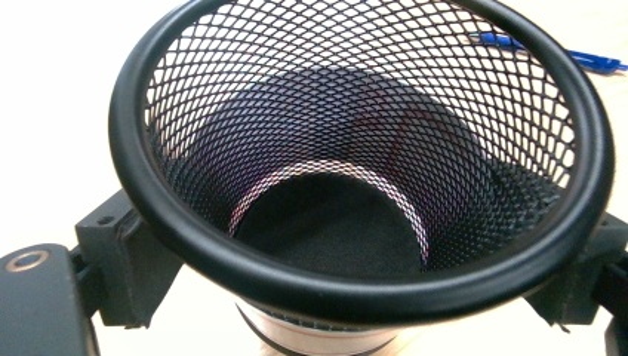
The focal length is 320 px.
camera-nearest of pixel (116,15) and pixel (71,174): pixel (71,174)
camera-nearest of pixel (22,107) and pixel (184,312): pixel (184,312)
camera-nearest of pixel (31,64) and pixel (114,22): pixel (31,64)
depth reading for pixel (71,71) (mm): 298
